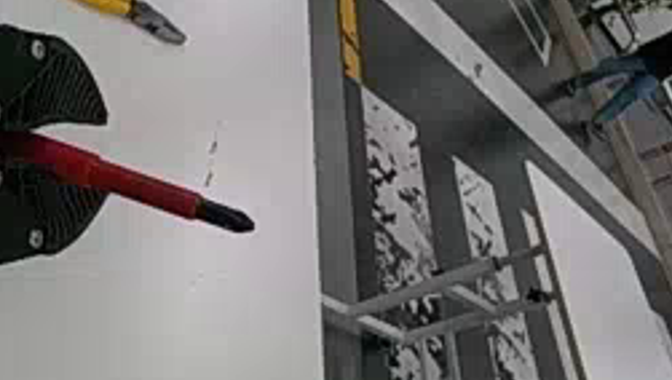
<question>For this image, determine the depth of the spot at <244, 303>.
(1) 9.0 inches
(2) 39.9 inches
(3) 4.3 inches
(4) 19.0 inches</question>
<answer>(4)</answer>
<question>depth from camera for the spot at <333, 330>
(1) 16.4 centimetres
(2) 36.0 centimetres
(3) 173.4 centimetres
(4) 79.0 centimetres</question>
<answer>(3)</answer>
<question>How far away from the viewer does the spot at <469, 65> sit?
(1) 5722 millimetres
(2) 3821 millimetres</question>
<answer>(2)</answer>
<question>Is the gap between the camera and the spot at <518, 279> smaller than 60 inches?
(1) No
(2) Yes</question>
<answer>(1)</answer>
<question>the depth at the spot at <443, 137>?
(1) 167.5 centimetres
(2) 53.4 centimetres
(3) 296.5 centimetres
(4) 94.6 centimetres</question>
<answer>(3)</answer>
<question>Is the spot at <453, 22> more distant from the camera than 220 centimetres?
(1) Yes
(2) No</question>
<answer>(1)</answer>
